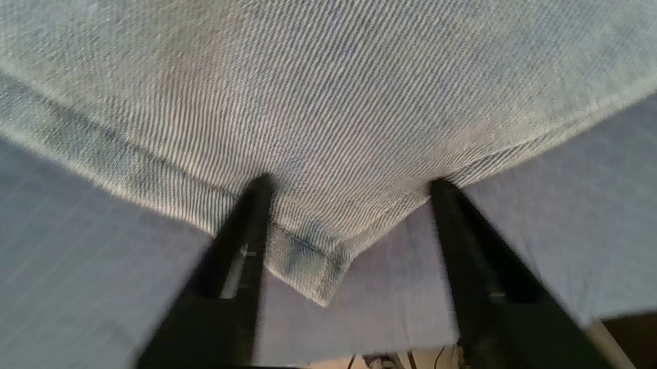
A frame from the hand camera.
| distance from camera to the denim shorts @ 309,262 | 13.3 centimeters. |
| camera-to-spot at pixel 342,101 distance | 10.1 centimeters. |
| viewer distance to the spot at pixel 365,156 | 11.1 centimeters. |
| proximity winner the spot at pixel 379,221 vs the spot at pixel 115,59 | The spot at pixel 115,59. |
